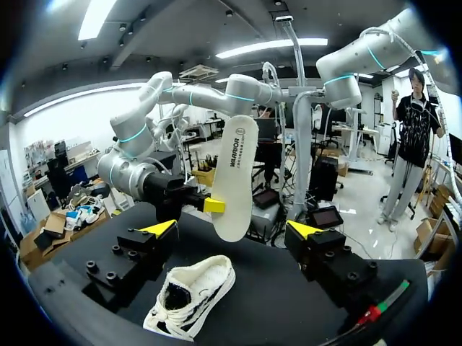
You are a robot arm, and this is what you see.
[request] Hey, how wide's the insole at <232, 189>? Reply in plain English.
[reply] To fit around the insole at <232, 189>, the fingers should spread 6.9 cm.
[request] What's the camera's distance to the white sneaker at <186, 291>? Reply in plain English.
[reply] The white sneaker at <186, 291> sits 16.5 cm from the camera.
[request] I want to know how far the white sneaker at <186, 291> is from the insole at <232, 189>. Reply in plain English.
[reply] The insole at <232, 189> lies at a distance from the white sneaker at <186, 291> of about 19.9 cm.
